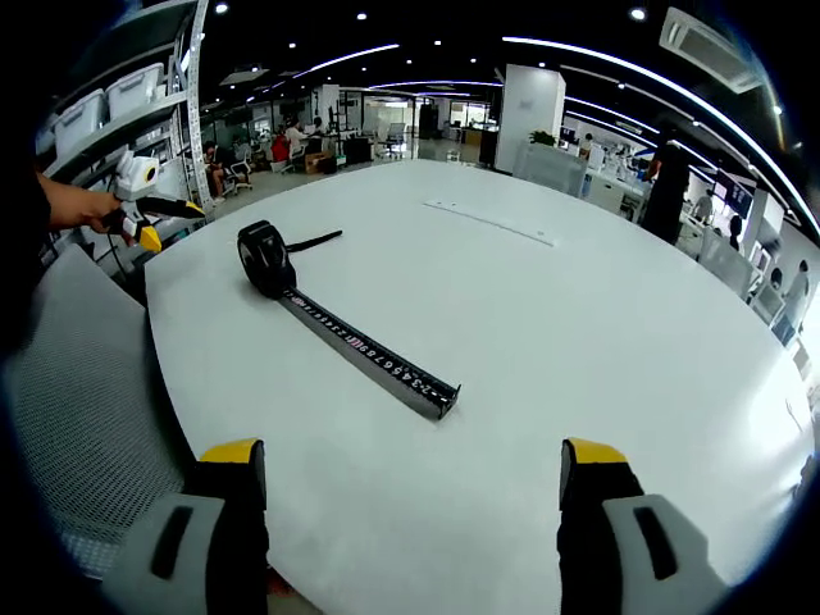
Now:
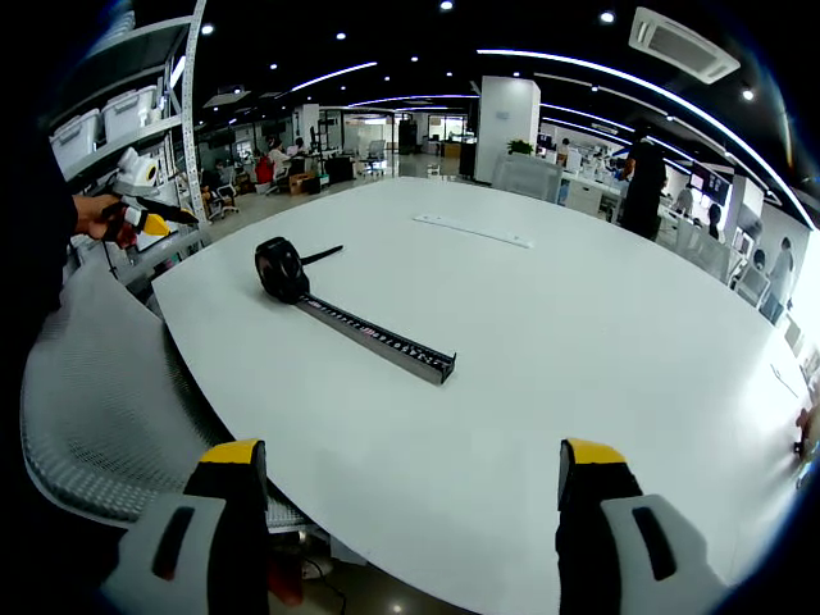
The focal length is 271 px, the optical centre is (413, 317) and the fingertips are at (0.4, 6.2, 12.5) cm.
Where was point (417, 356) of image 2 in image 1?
[408, 382]
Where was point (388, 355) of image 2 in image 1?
[375, 375]
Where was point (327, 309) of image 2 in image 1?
[311, 309]
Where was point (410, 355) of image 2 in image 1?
[402, 380]
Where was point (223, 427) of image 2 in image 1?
[183, 438]
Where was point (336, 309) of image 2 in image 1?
[321, 309]
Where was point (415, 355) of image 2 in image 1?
[408, 380]
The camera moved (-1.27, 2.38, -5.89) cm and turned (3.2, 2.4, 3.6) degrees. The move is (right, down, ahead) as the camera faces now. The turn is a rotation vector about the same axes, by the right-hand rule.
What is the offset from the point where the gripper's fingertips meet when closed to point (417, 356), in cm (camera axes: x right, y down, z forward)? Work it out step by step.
In image 1: (408, 382)
Lens distortion: small
Without the rotation = (408, 382) rotated by (-3.2, -2.4, -3.6) degrees = (401, 399)
Shift in y = 399 − 356 = 43 px
Pixels from centre = 399 − 317 = 82 px
Depth = (focal length × move down − pixels from centre × move ahead) / shift = (271 × 2.38 − 82 × (-5.89)) / 43 = (644.98 − (-482.98)) / 43 = 1127.96 / 43 = 26.2 cm
Right of the camera = (x − centre x) × depth / focal length = (417 − 413) × 26.2 / 271 = 0.4 cm
Down from the camera = (y − centre y) × depth / focal length = (356 − 317) × 26.2 / 271 = 3.8 cm
From the fingertips = (right, down, depth) − fingertips = (0.4, 3.8, 26.2) − (0.4, 6.2, 12.5) = (0.0, -2.4, 13.7) cm
If I closed now, would that point be between the fingertips? no
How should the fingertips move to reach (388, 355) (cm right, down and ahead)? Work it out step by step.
In image 1: (375, 375)
Lens distortion: small
Without the rotation = (375, 375) rotated by (-3.2, -2.4, -3.6) degrees = (367, 394)
Shift in y = 394 − 355 = 39 px
Pixels from centre = 394 − 317 = 77 px
Depth = (focal length × move down − pixels from centre × move ahead) / shift = (271 × 2.38 − 77 × (-5.89)) / 39 = (644.98 − (-453.53)) / 39 = 1098.51 / 39 = 28.2 cm
Right of the camera = (x − centre x) × depth / focal length = (388 − 413) × 28.2 / 271 = -2.6 cm
Down from the camera = (y − centre y) × depth / focal length = (355 − 317) × 28.2 / 271 = 4.0 cm
From the fingertips = (right, down, depth) − fingertips = (-2.6, 4.0, 28.2) − (0.4, 6.2, 12.5) = (-3.0, -2.2, 15.7) cm
If I closed now, would that point be between the fingertips? no
